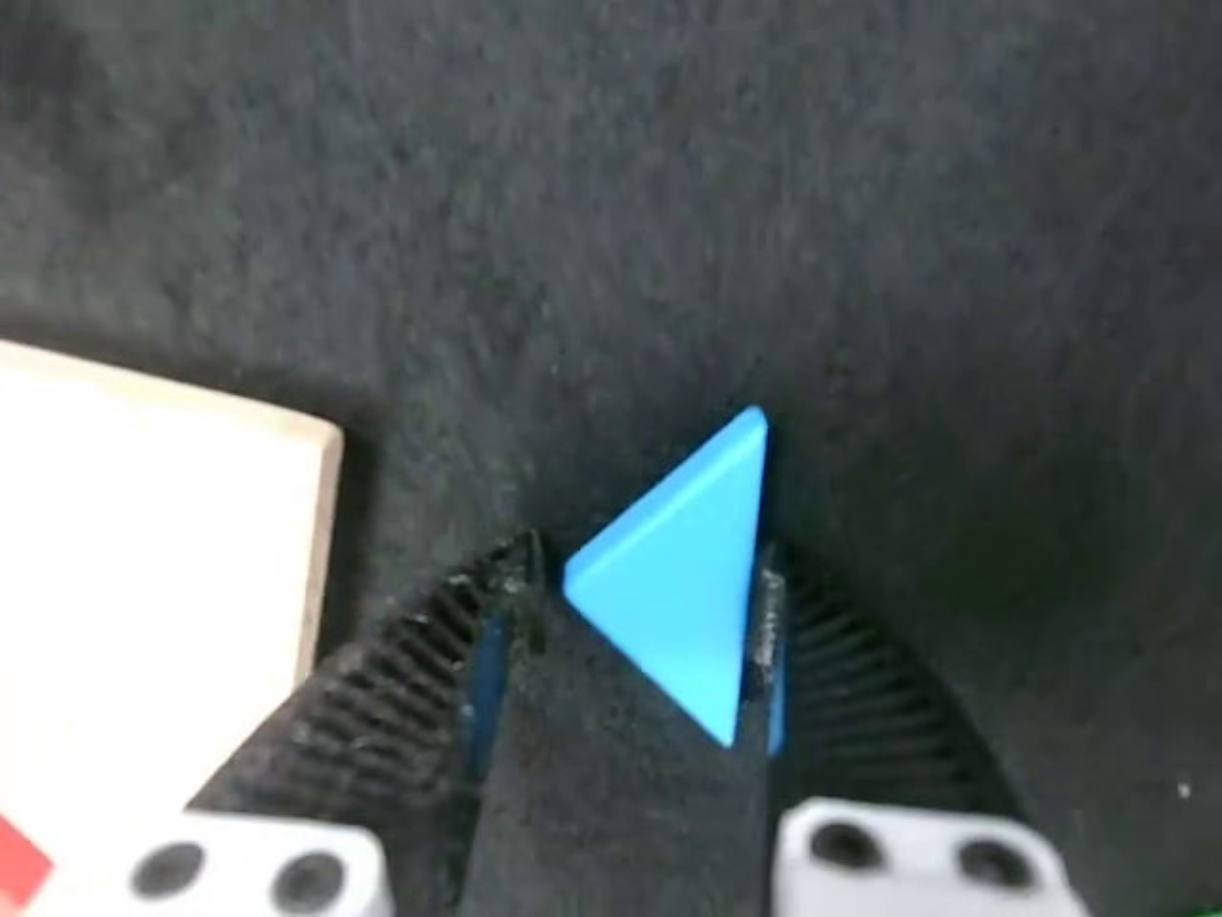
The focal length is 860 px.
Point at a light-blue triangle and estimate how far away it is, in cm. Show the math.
Position in the image: (659, 581)
Edge pixels: (572, 558), (750, 577)
Span in the image = √((750 − 572)² + (577 − 558)²) = 179 px
Physical span ≈ 2.4 cm
Depth = focal length × physical span / span in the image = 860 × 2.4 / 179 = 11.5 cm
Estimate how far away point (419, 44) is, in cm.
9.8
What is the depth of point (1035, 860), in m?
0.075
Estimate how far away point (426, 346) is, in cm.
11.1
